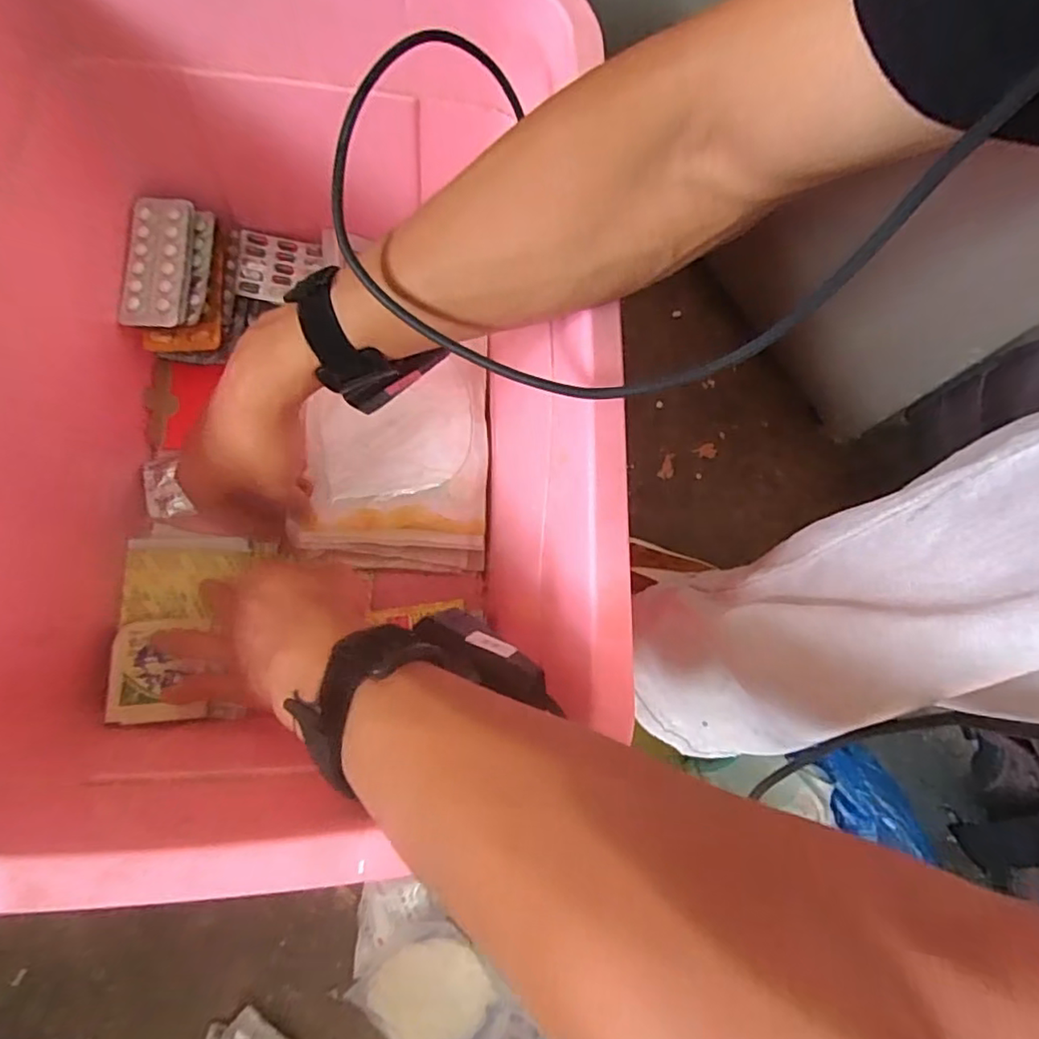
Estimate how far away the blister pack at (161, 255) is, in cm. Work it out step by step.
Endpoints: (166, 198), (149, 328)
Physical size ≈ 9.5 cm
Size in the image = √((166 − 149)² + (328 − 198)²) = 131 px
Focal length ≈ 610 px
Distance from the camera = focal length × physical size ÷ size in the image = 610 × 9.5 ÷ 131 = 44.2 cm
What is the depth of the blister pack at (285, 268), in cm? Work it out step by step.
Endpoints: (233, 262), (328, 262)
Physical size ≈ 7.7 cm
Size in the image = 328 − 233 = 95 px
Distance from the camera = focal length × physical size ÷ size in the image = 610 × 7.7 ÷ 95 = 49.4 cm
